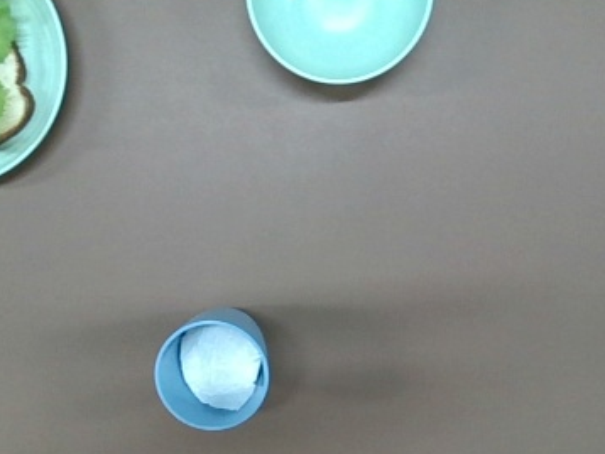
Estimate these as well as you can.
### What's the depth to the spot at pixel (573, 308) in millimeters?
About 553 millimeters

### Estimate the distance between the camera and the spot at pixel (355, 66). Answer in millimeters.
About 509 millimeters

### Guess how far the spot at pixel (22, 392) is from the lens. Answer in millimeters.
About 553 millimeters

